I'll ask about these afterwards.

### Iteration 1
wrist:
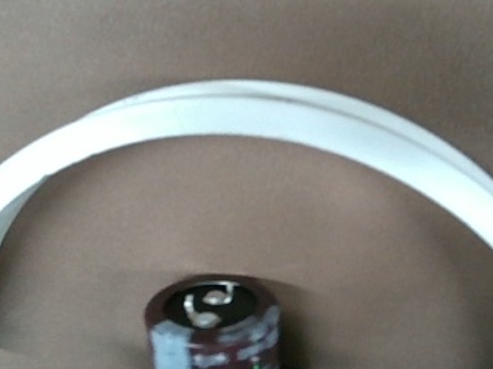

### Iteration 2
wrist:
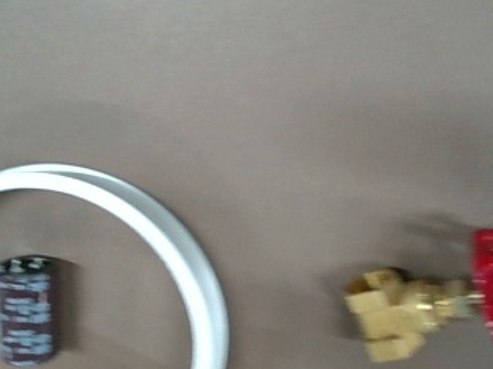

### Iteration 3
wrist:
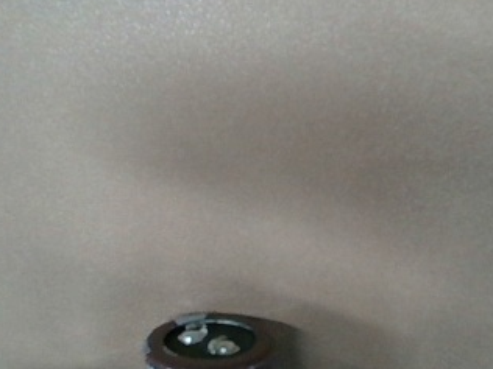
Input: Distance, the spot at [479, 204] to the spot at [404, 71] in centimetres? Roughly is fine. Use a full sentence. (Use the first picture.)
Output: The 3D distance between the spot at [479, 204] and the spot at [404, 71] comes to 3 centimetres.
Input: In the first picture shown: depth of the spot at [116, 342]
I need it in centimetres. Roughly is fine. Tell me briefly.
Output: The depth of the spot at [116, 342] is 16 centimetres.
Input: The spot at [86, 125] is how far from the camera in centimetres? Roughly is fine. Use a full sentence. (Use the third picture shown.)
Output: The camera's distance to the spot at [86, 125] comes out to 15 centimetres.
